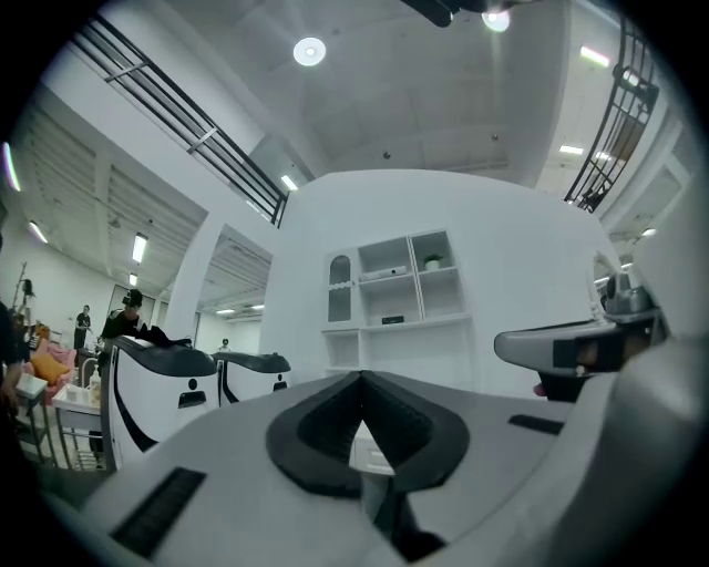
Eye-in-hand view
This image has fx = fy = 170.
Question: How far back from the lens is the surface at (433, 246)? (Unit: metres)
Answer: 1.20

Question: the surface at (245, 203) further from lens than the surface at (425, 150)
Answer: no

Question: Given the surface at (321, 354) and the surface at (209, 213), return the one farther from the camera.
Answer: surface at (209, 213)

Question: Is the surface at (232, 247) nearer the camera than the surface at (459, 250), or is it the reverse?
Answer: surface at (459, 250)

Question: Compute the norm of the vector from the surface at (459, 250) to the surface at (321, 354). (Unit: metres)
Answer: 1.31

